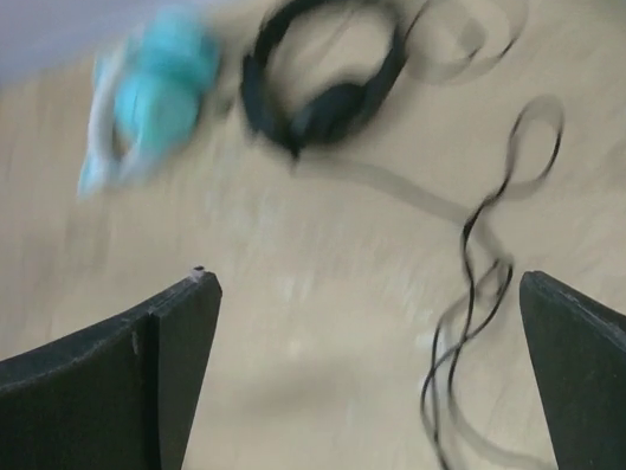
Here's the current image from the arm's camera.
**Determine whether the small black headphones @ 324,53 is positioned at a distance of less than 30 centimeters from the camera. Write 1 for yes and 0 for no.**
0

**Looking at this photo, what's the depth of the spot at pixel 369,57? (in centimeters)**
About 51.5 centimeters

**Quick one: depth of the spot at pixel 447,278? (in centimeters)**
About 44.4 centimeters

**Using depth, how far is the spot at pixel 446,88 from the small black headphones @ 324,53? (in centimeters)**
About 14.1 centimeters

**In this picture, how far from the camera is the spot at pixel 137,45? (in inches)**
About 24.2 inches

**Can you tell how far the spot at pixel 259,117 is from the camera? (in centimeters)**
About 48.9 centimeters

